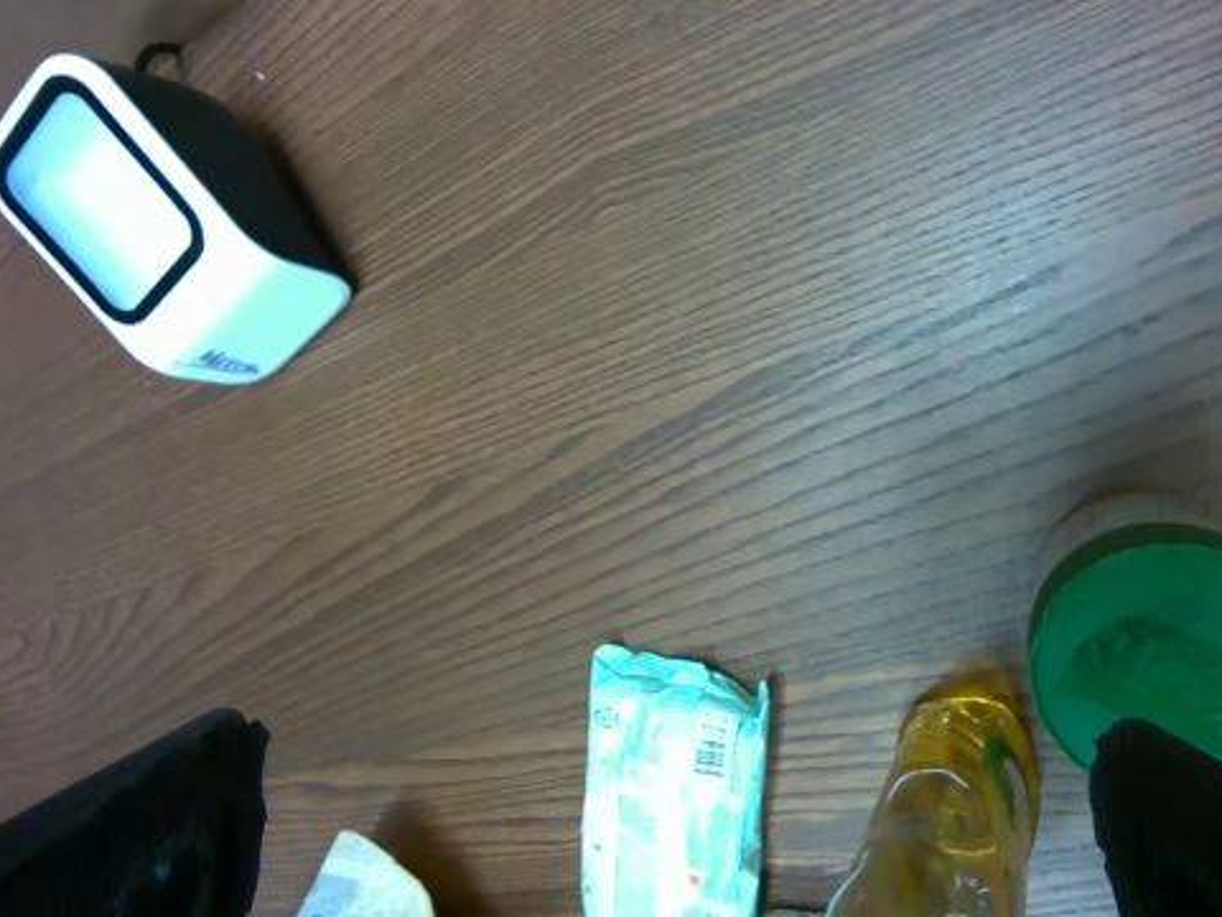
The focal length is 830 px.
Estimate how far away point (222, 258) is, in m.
0.33
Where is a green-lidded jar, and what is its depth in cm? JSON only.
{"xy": [1177, 635], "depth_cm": 19.1}
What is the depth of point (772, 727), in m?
0.32
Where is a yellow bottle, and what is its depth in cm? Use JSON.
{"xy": [945, 852], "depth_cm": 21.3}
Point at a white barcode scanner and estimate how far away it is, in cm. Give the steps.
Location: (136, 187)
Opposite edges: (76, 294), (250, 134)
Apparent span = √((250 − 76)² + (294 − 134)²) = 236 px
Actual span ≈ 10.2 cm
Depth = focal length × actual span ÷ apparent span = 830 × 10.2 ÷ 236 = 35.9 cm
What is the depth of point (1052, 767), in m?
0.28
